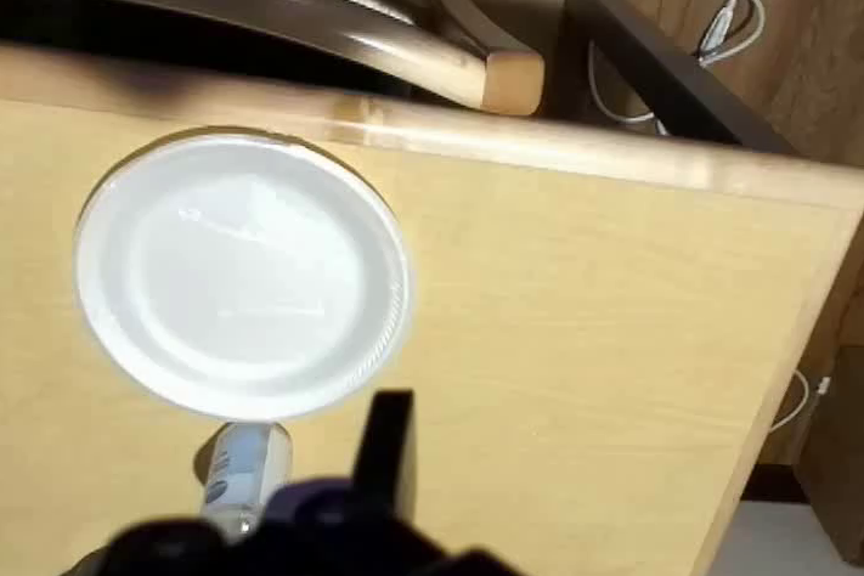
### Bucketing x into two bins where bin 0 is the left half, which does the plate located at <242, 272> fall in, column 1 or column 0?
Column 0.

### To get the plate located at <242, 272> out of the picture by the shortest sideways route, do I slide it right or left?
Left.

